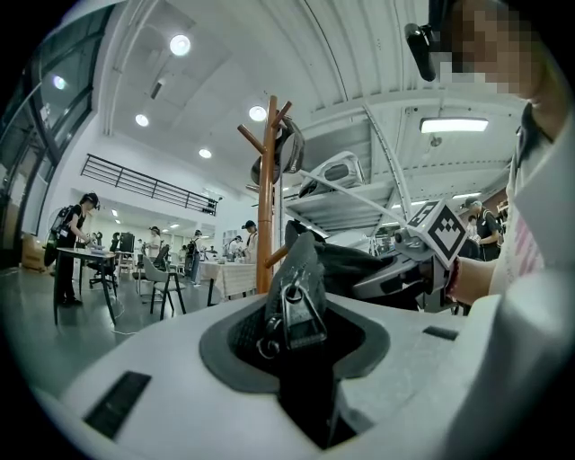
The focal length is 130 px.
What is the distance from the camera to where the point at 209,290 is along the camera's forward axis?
188.8 cm

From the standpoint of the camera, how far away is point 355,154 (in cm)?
84.8

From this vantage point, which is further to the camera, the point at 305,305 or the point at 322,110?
the point at 322,110

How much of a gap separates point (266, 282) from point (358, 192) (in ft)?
1.717

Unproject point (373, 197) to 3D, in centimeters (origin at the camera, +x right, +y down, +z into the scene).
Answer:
(42.2, -15.0, 61.7)

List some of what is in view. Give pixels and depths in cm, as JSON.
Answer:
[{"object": "metal buckle", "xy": [297, 314], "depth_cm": 7.6}]

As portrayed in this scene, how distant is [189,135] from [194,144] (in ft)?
1.447

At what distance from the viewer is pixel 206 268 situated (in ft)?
5.882

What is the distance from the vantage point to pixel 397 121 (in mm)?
1342

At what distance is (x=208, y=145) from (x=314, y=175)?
542.1 cm

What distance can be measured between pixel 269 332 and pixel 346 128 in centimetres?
92.7

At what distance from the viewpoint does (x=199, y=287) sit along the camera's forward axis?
9.022ft

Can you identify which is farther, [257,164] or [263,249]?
[257,164]

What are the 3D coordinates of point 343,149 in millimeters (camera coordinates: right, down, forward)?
(367, -530, 820)

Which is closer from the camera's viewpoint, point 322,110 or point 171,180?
point 322,110

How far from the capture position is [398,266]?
15.9cm

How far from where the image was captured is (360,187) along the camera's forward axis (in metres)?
0.547

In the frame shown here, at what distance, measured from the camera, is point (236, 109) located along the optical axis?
299.4cm
